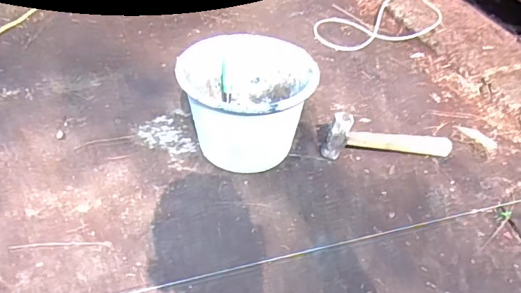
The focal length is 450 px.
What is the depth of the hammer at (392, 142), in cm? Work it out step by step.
Edge pixels: (320, 143), (451, 141)
True size across the line of sight ≈ 28.0 cm
Apparent size = √((451 - 320)² + (143 - 141)²) = 131 px
Distance = focal length × true size / apparent size = 450 × 28.0 / 131 = 96.2 cm
